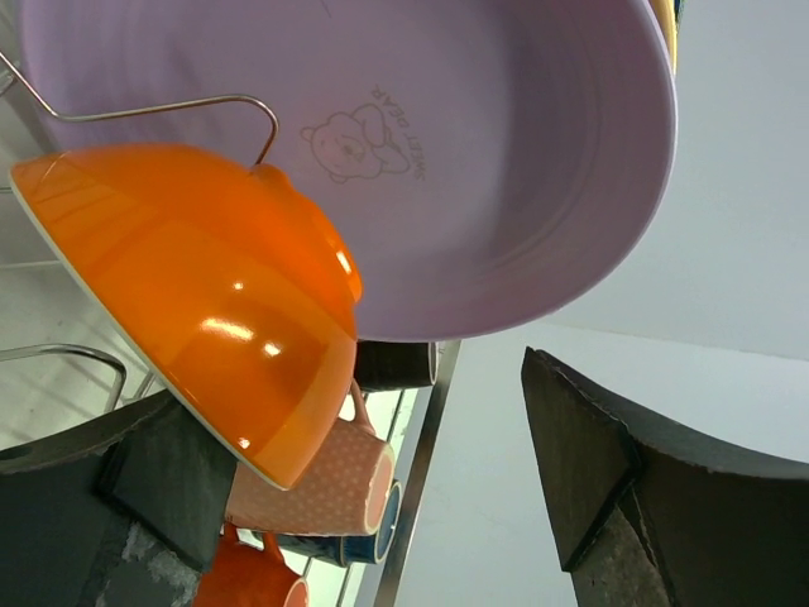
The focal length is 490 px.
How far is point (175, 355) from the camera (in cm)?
9.7
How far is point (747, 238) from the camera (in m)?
0.638
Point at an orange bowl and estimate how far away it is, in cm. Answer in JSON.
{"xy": [190, 290], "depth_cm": 10.2}
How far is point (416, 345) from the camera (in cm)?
33.8
